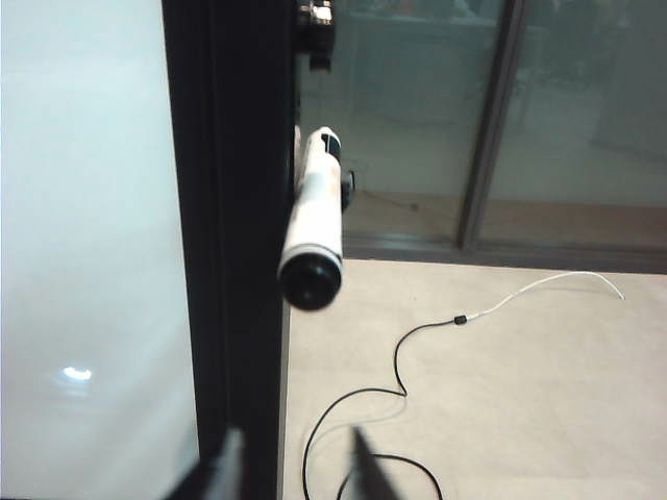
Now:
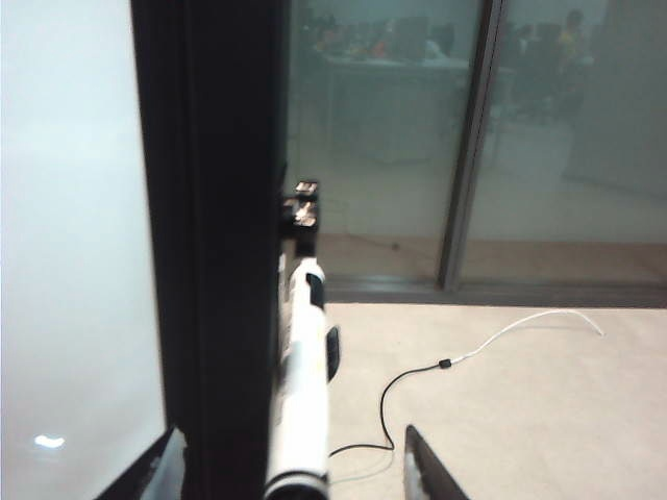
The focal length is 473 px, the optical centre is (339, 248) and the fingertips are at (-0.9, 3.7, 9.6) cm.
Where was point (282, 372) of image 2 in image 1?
[298, 194]
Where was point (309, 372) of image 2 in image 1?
[323, 191]
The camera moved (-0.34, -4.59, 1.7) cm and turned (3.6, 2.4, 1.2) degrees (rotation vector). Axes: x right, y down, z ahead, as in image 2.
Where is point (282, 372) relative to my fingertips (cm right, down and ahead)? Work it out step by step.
Same point in image 1: (298, 194)
Lens distortion: small
Corrected for the turn = (298, 194) rotated by (-3.6, -2.4, -1.2) degrees = (277, 225)
Parallax in y = 225 - 372 = -147 px
Pixels from centre = 225 - 248 = -23 px
Depth = (focal length * move down - pixels from centre * move ahead) / parallax = (473 * (-4.59) - (-23) * 1.7) / (-147) = (-2171.07 - (-39.1)) / (-147) = -2131.97 / (-147) = 14.5 cm
Right of the camera = (x - centre x) * depth / focal length = (282 - 339) * 14.5 / 473 = -1.7 cm
Down from the camera = (y - centre y) * depth / focal length = (372 - 248) * 14.5 / 473 = 3.8 cm
Offset = (right, down, depth) - fingertips = (-1.7, 3.8, 14.5) - (-0.9, 3.7, 9.6) = (-0.8, 0.1, 4.9) cm
Would closing now pinch that exact spot? no
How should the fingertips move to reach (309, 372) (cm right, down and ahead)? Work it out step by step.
Same point in image 1: (323, 191)
Lens distortion: small
Corrected for the turn = (323, 191) rotated by (-3.6, -2.4, -1.2) degrees = (302, 221)
Parallax in y = 221 - 372 = -151 px
Pixels from centre = 221 - 248 = -27 px
Depth = (focal length * move down - pixels from centre * move ahead) / parallax = (473 * (-4.59) - (-27) * 1.7) / (-151) = (-2171.07 - (-45.9)) / (-151) = -2125.17 / (-151) = 14.1 cm
Right of the camera = (x - centre x) * depth / focal length = (309 - 339) * 14.1 / 473 = -0.9 cm
Down from the camera = (y - centre y) * depth / focal length = (372 - 248) * 14.1 / 473 = 3.7 cm
Offset = (right, down, depth) - fingertips = (-0.9, 3.7, 14.1) - (-0.9, 3.7, 9.6) = (0.0, 0.0, 4.5) cm
Would closing now pinch that exact spot? no
